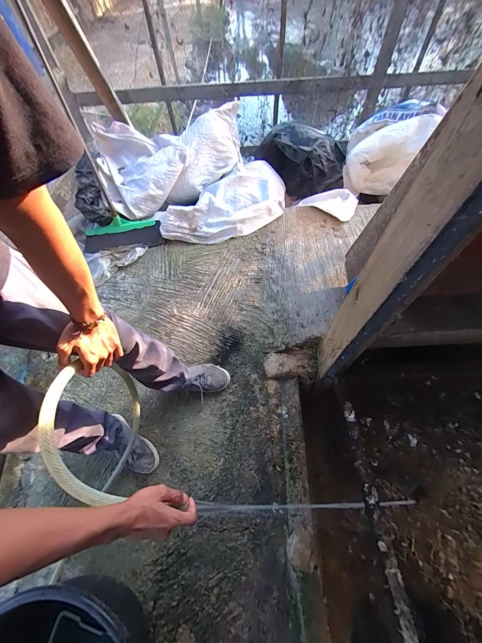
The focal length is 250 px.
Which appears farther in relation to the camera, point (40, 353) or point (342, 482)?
point (40, 353)

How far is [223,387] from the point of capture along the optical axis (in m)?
0.950

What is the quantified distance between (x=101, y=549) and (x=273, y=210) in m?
1.535

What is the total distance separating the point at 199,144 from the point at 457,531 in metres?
2.003

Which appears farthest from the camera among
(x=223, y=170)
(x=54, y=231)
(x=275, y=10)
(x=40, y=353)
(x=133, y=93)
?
(x=275, y=10)

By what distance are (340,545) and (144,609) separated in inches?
27.91

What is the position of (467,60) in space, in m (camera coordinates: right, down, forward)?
(1.278, -1.473, 1.402)

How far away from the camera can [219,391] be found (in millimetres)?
979

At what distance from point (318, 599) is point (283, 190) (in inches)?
65.38

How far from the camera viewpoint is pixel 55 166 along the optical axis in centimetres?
22.9

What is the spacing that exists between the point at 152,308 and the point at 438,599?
1.530 meters

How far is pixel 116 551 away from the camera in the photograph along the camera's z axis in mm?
880

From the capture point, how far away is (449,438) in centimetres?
104.4

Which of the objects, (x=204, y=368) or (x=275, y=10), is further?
(x=275, y=10)

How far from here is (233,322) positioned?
105.5cm

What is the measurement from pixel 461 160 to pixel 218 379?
84.9 centimetres

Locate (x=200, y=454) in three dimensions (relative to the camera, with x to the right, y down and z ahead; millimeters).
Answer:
(-150, 494, 921)

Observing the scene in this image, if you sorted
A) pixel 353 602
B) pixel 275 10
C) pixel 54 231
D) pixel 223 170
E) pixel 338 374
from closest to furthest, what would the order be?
pixel 54 231 → pixel 338 374 → pixel 353 602 → pixel 223 170 → pixel 275 10

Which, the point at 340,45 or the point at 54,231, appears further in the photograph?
the point at 340,45

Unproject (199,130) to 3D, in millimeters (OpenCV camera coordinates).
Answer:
(-210, -958, 1248)

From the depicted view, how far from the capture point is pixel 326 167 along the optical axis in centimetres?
129.6

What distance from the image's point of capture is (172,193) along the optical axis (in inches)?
50.83

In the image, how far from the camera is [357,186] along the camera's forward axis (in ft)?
4.538
